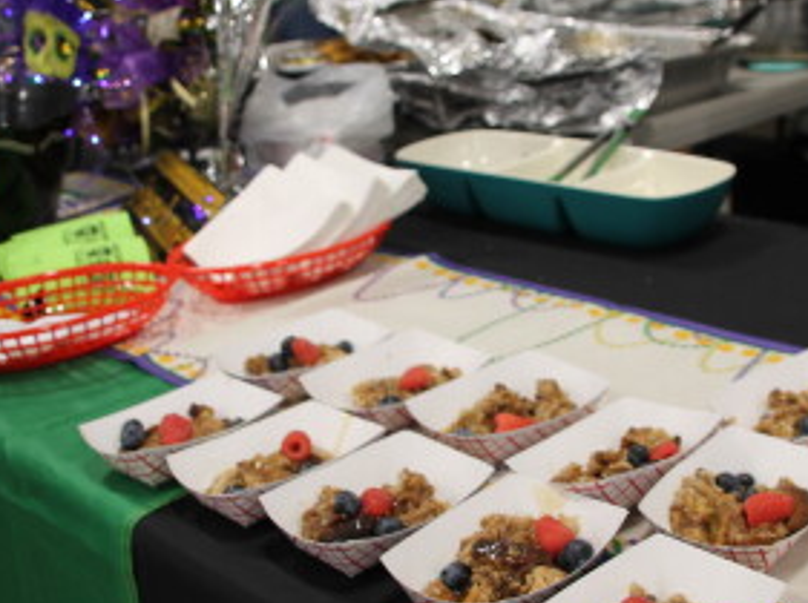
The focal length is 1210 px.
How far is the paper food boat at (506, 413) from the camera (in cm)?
87.0
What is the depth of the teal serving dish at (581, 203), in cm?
129.7
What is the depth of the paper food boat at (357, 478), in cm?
77.3
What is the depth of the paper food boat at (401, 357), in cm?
94.7
